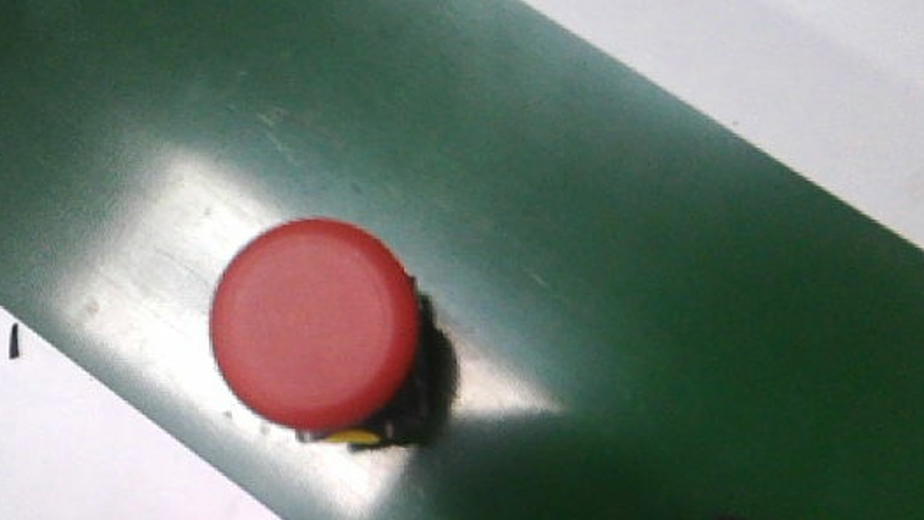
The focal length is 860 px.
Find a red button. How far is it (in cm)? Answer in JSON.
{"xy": [313, 317], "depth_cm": 14.9}
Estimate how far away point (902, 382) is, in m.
0.21
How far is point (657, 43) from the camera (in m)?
0.30
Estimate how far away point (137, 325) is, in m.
0.23
